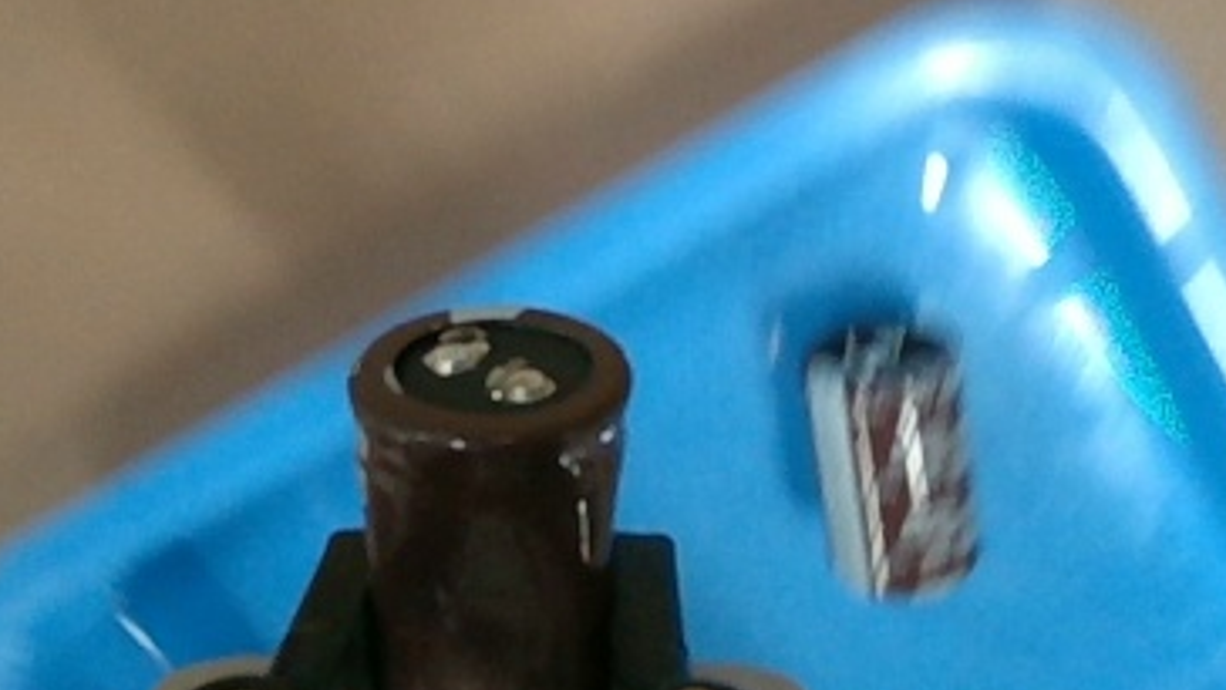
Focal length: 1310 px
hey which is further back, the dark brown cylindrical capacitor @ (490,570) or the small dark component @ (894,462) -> small dark component
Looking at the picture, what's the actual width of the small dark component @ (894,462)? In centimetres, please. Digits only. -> 2.8
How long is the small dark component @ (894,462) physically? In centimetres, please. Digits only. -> 5.2
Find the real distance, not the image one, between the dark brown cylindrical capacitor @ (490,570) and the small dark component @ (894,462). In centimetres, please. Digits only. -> 12.6
